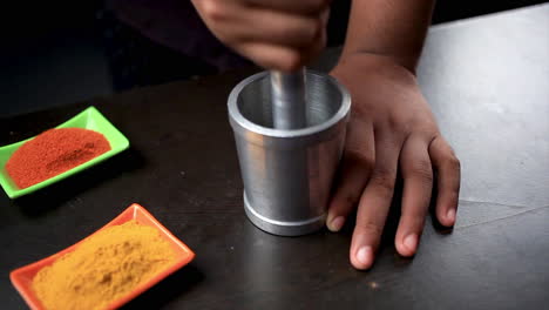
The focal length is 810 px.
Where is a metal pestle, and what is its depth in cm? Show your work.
Pixel: (289, 99)
Edges: (287, 73), (290, 128)
Apparent size = sqrt((290 - 287)^2 + (128 - 73)^2) = 55 px
True size: about 3.6 cm
Depth = focal length * true size / apparent size = 810 * 3.6 / 55 = 53.0 cm
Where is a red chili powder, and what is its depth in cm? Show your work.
Pixel: (54, 154)
Edges: (7, 172), (103, 136)
Apparent size = sqrt((103 - 7)^2 + (172 - 136)^2) = 103 px
True size: about 7.9 cm
Depth = focal length * true size / apparent size = 810 * 7.9 / 103 = 62.1 cm
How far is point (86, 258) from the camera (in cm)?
53.8
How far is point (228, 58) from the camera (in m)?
0.831
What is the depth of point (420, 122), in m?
0.630
